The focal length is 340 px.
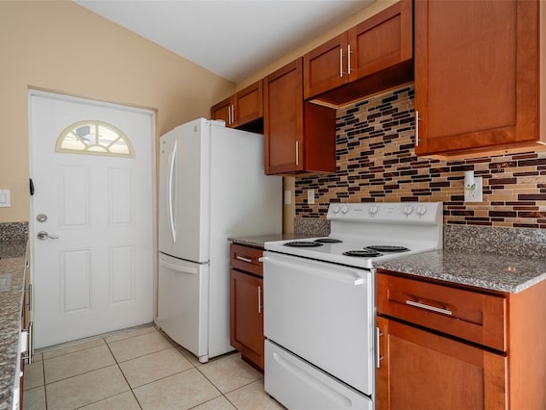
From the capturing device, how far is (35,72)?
2.51m

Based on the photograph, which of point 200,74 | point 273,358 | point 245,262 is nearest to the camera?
point 273,358

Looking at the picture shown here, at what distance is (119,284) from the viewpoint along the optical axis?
2967 millimetres

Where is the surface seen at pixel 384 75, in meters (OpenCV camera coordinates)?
(0.59, -0.68, 1.75)

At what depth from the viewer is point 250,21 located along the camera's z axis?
8.08 feet

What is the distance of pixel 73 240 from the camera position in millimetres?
2772

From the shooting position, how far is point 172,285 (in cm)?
266

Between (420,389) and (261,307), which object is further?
(261,307)

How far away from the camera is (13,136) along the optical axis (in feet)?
8.01

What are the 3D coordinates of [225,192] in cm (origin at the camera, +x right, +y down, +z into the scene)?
(-35, -10, 247)

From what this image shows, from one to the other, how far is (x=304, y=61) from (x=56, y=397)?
250cm

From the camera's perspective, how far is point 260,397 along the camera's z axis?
194cm

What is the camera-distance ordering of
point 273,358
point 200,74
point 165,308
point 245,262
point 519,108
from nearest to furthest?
1. point 519,108
2. point 273,358
3. point 245,262
4. point 165,308
5. point 200,74

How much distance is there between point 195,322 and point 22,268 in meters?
1.22

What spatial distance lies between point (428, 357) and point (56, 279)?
272 cm

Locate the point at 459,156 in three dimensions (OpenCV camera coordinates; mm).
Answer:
(921, -239, 1622)

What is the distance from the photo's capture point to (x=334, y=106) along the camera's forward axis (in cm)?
233

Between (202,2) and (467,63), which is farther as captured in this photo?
(202,2)

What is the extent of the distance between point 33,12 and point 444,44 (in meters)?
2.79

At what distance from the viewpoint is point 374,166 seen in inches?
84.0

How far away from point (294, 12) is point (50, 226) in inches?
95.6

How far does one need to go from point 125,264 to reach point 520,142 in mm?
2938
